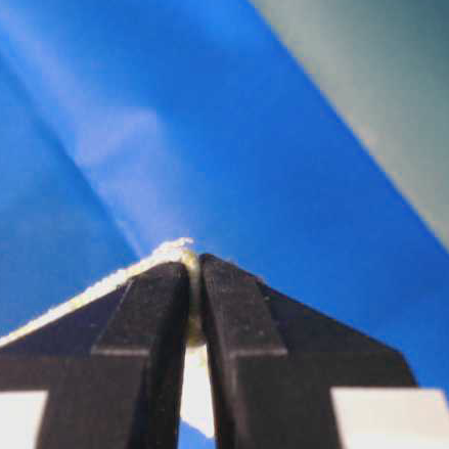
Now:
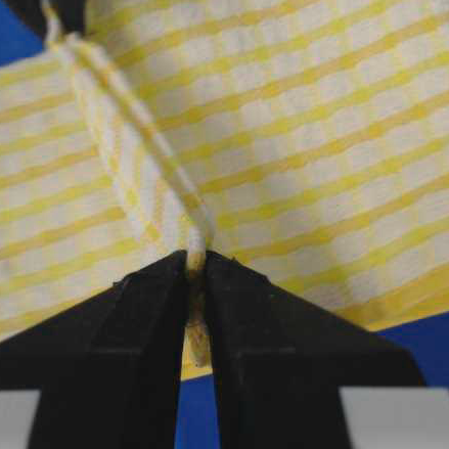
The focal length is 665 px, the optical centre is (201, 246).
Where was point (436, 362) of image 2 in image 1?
out of view
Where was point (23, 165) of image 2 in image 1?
out of view
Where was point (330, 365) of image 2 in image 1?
on the gripper
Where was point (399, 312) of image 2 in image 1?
out of view
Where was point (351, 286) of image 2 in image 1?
out of view
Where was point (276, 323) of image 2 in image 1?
on the gripper
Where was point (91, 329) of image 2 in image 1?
on the gripper
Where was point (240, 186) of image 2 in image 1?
out of view
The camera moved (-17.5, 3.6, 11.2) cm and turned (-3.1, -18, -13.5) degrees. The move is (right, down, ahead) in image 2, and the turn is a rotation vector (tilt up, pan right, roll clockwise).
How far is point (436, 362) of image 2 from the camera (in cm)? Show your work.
Match in image 1: out of view, so can't triangulate
Depth by eye ≈ 20.5 cm
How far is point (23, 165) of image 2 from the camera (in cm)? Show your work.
Match in image 1: out of view, so can't triangulate
Depth by eye ≈ 24.8 cm
